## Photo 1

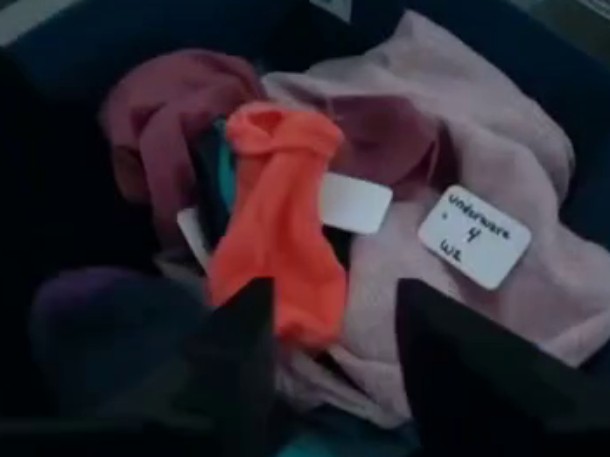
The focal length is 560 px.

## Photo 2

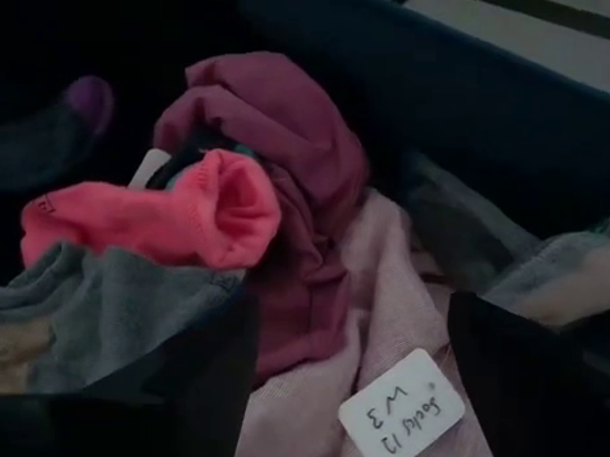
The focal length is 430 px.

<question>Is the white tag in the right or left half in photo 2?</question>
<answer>right</answer>
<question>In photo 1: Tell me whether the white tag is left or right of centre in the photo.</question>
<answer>right</answer>
